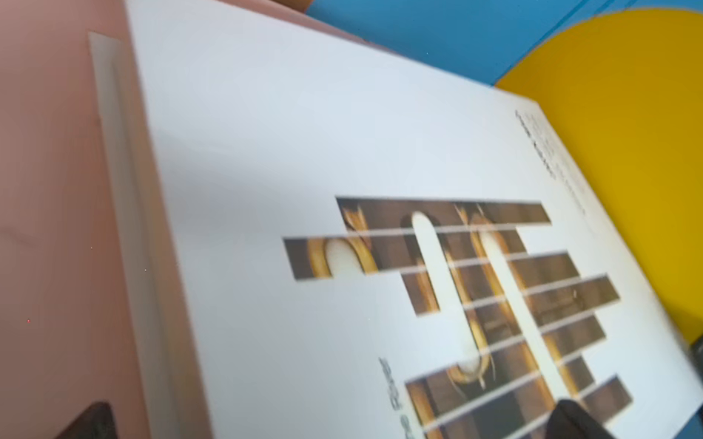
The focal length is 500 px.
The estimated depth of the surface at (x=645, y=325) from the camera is twenty-five centimetres.
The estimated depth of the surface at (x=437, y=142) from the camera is twenty-one centimetres.
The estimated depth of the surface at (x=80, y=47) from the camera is fifteen centimetres.
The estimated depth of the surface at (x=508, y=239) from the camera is twenty-one centimetres.
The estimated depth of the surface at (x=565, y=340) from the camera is twenty centimetres.
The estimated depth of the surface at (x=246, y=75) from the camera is fifteen centimetres.
